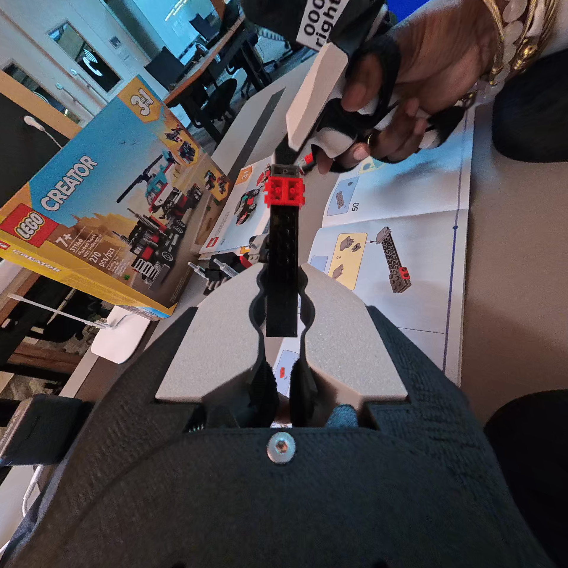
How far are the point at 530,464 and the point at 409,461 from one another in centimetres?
9.6

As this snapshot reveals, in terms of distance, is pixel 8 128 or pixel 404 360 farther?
pixel 8 128

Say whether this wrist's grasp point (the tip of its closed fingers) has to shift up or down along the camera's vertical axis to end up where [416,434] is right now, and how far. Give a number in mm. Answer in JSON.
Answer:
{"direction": "down", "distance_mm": 44}

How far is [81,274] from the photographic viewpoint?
0.258 meters

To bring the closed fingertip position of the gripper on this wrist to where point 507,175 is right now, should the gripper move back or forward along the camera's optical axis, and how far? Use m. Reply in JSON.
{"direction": "forward", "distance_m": 0.033}

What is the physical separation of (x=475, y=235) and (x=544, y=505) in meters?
0.146

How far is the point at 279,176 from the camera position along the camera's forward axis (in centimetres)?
13.2

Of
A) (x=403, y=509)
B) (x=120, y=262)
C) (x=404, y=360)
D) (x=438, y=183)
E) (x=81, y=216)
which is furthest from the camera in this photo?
(x=120, y=262)

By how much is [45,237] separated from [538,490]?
38.3 cm

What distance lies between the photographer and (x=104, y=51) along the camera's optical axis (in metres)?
3.827

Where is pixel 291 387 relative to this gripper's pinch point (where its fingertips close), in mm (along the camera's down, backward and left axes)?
(89, -37, -6)

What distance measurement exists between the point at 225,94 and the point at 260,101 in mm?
2439

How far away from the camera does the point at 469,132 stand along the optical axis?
0.703 ft

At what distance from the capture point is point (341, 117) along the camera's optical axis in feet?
0.523

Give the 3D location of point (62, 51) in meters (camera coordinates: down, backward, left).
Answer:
(-3.345, -3.426, 3.184)

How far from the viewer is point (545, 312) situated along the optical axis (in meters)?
0.128

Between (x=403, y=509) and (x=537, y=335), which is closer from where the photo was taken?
(x=403, y=509)

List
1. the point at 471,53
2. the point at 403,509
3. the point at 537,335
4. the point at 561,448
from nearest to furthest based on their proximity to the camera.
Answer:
the point at 403,509 < the point at 561,448 < the point at 537,335 < the point at 471,53

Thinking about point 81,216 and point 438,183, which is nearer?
point 438,183

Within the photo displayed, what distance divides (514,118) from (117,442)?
11.53 inches

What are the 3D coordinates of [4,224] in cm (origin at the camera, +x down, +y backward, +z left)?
(-5.4, -21.4, 25.1)

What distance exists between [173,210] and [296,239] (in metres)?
0.282

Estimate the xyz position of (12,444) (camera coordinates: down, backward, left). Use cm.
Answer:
(18.6, -27.6, 31.4)

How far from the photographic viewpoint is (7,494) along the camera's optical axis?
0.336 meters

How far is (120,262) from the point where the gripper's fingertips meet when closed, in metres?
0.243

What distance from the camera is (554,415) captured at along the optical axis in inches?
3.90

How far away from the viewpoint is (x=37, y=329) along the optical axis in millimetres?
1746
